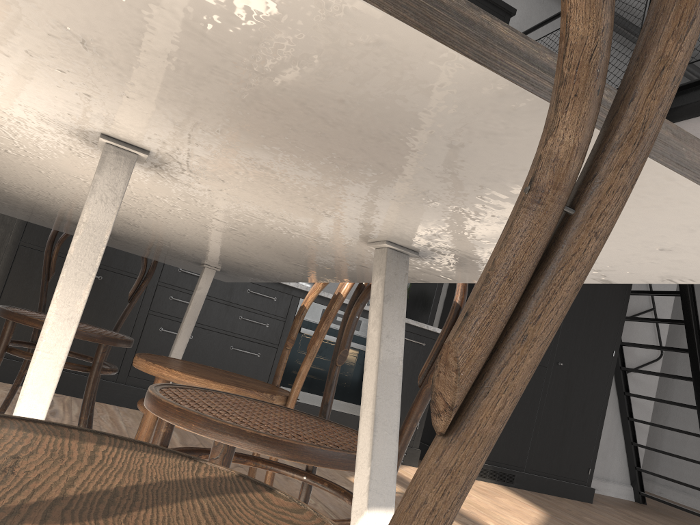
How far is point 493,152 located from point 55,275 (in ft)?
10.7

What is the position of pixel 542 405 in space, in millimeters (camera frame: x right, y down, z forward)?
(1462, 1048, 4606)

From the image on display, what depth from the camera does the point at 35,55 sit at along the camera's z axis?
486 millimetres

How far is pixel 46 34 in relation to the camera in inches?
17.3

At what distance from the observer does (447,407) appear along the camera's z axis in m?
0.26

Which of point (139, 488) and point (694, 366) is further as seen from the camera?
point (694, 366)

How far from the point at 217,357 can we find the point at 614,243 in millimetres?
3239

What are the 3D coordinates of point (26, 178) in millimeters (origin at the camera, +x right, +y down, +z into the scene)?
(-620, -171, 1162)

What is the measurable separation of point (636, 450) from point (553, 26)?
13.3ft

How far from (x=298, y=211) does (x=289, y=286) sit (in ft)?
9.87

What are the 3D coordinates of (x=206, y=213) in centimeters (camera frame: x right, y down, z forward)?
(-24, -9, 100)

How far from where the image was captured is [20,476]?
41cm

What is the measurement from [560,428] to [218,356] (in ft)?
8.98

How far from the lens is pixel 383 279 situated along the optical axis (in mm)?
812

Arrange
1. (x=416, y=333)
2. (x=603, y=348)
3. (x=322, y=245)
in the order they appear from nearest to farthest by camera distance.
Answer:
(x=322, y=245)
(x=416, y=333)
(x=603, y=348)

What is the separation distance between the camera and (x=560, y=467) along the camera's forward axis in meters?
4.67

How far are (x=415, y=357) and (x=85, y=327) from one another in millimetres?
2476

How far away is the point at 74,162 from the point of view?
34.5 inches

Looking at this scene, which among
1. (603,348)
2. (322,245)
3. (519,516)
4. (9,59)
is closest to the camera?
(9,59)

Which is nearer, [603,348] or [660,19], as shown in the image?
[660,19]

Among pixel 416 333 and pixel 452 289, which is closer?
pixel 416 333

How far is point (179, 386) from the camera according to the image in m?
1.15

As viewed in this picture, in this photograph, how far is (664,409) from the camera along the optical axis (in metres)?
7.51
